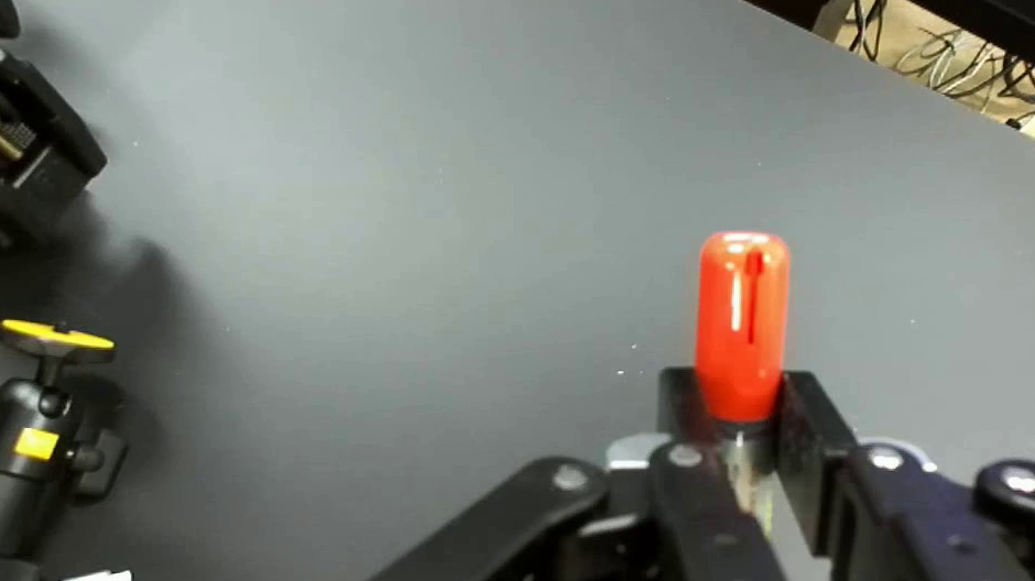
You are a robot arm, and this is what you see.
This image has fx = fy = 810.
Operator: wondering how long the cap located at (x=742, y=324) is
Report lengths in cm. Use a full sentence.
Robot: Along its longest axis, the cap located at (x=742, y=324) measures 4 cm.
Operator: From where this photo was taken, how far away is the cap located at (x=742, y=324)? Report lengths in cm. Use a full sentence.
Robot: The image puts the cap located at (x=742, y=324) at a depth of 16 cm.
